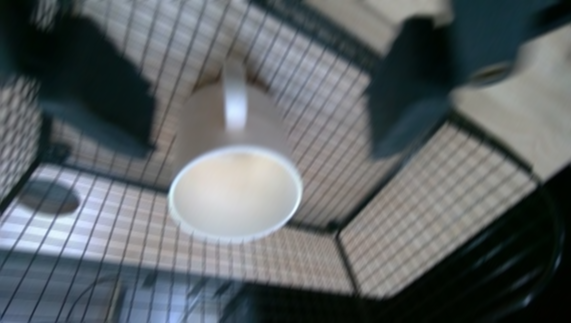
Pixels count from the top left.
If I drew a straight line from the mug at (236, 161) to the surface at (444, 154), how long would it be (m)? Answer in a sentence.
My estimate is 0.238 meters.

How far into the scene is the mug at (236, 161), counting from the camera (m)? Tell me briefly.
Around 0.258 meters.

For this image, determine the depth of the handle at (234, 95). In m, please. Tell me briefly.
Depth: 0.153 meters.

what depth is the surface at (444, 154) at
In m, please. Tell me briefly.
Around 0.334 meters.

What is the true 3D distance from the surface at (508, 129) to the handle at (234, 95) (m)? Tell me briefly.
About 0.331 meters.

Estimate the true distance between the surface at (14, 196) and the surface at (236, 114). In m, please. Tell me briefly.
~0.186 meters

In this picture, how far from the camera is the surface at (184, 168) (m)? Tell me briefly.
0.158 meters from the camera.

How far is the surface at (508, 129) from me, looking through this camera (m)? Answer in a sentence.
It's 0.330 meters away.

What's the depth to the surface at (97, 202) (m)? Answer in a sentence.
That's 0.279 meters.

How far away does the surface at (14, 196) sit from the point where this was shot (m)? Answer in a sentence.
The surface at (14, 196) sits about 0.211 meters away.

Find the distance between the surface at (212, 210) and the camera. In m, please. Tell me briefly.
Close to 0.217 meters.

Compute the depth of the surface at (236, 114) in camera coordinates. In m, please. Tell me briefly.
Close to 0.156 meters.

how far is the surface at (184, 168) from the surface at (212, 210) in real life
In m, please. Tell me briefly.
Estimated: 0.068 meters.

